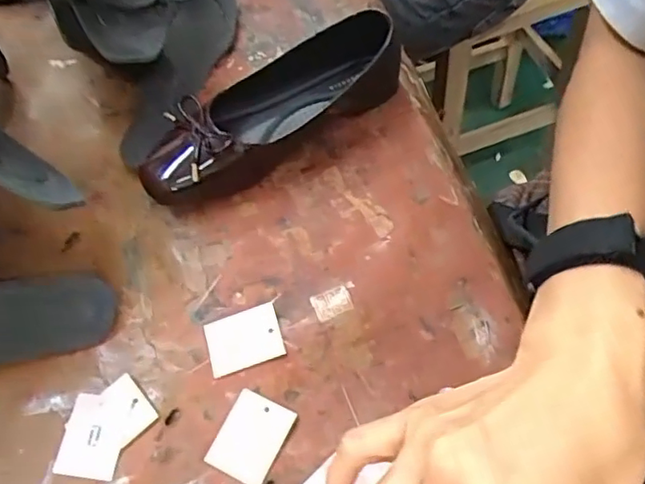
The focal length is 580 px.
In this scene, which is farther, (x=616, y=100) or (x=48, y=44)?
(x=48, y=44)

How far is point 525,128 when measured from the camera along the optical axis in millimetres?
1117

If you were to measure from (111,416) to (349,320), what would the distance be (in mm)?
167

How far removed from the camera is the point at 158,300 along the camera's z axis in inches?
16.86

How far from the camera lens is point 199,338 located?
1.341 ft

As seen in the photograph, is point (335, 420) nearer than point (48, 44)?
Yes

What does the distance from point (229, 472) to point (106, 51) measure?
1.061 ft

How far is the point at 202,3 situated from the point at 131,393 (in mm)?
368

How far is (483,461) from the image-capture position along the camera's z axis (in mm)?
191

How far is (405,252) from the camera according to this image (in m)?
0.423

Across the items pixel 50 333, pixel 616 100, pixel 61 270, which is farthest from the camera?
pixel 61 270

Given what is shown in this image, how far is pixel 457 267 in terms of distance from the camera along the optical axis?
415 millimetres

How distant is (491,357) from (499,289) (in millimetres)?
54

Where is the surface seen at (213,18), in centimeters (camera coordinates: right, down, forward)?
(-10.3, -21.4, 56.6)

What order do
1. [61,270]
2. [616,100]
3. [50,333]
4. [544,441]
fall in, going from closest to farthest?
[544,441] → [616,100] → [50,333] → [61,270]

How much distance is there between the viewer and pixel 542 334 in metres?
0.242

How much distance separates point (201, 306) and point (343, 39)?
0.817ft

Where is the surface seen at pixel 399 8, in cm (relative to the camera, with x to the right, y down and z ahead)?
(9.2, -27.6, 68.6)

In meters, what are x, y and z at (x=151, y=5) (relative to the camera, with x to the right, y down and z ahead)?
(-0.142, -0.197, 0.498)

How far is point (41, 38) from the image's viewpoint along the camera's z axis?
586mm

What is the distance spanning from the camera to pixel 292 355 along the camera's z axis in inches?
15.45

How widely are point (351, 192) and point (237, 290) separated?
117mm

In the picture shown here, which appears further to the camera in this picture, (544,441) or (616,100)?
(616,100)
